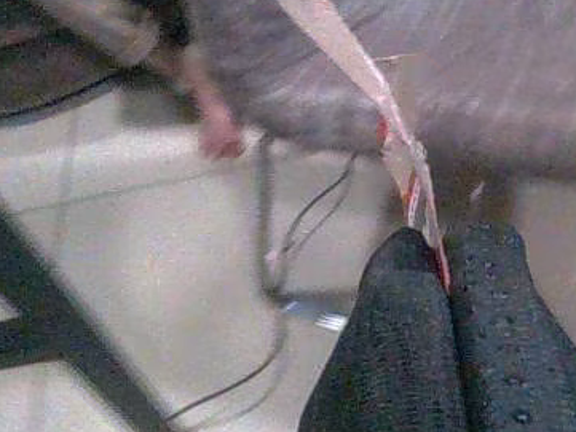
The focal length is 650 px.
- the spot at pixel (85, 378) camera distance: 0.456 m
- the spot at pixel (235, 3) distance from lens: 0.595 m
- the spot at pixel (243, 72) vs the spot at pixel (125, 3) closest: the spot at pixel (243, 72)
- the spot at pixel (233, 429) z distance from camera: 0.853 m
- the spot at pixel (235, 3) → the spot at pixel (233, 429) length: 0.532 m
